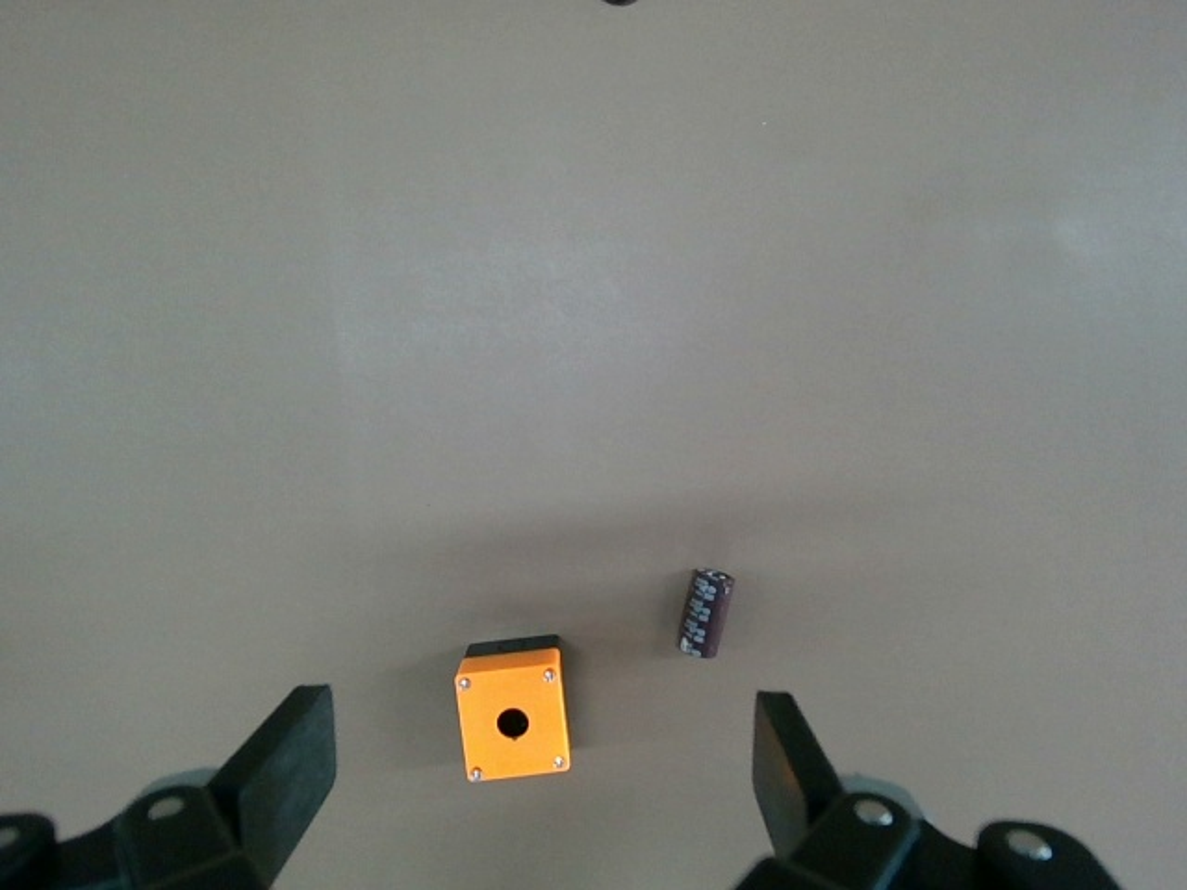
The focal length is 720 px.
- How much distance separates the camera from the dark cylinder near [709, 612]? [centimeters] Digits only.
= 53.1
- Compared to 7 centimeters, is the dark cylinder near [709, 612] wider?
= nope
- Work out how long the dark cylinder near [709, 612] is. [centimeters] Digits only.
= 6.5
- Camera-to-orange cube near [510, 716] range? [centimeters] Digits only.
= 50.6
